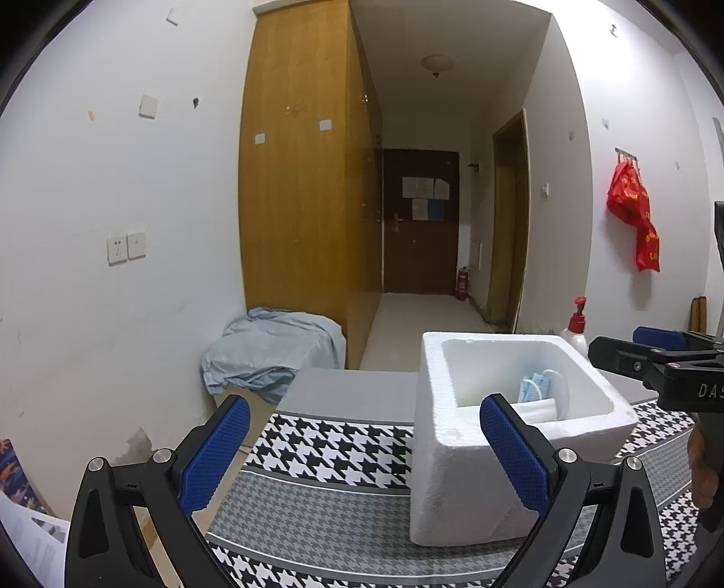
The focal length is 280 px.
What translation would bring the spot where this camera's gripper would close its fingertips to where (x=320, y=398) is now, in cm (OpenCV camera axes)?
(-7.3, 10.6, 32.1)

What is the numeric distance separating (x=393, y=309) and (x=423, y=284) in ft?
2.789

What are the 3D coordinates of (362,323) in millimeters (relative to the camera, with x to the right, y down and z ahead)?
(-10, 60, 2032)

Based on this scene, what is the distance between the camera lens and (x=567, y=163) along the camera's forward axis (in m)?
1.108

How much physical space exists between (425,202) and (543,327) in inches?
98.40

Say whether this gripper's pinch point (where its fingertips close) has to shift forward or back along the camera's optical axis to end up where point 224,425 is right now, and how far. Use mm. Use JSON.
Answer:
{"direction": "back", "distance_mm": 44}

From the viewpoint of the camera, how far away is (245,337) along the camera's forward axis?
122.0 cm

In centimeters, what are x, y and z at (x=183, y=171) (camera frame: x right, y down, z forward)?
(-73.4, -58.1, 84.3)

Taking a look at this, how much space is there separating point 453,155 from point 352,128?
2543 millimetres

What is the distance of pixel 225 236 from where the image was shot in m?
1.235

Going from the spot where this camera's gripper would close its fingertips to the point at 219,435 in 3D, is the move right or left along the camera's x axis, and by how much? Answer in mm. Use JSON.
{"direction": "left", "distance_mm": 50}

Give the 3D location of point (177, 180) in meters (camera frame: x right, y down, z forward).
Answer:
(-0.739, -0.533, 0.824)

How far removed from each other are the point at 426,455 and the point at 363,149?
199.2cm

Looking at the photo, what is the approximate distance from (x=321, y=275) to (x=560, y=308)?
4.597ft

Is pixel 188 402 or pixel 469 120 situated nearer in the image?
pixel 188 402

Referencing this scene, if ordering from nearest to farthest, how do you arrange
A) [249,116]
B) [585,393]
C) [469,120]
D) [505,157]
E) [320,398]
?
[585,393] < [320,398] < [249,116] < [505,157] < [469,120]

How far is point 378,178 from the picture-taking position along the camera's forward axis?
288.7 cm

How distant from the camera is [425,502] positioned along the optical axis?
0.560ft

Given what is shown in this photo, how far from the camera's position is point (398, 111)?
301.5 cm

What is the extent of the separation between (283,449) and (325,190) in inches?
47.40

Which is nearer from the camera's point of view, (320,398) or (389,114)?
(320,398)

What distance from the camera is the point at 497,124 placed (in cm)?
204.5

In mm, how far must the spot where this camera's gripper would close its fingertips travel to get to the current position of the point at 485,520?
176

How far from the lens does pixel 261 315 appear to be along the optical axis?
1.439 metres

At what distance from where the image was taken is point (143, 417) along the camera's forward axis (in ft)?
2.348

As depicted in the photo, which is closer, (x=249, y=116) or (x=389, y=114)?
(x=249, y=116)

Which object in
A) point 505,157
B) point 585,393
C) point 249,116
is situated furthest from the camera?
point 505,157
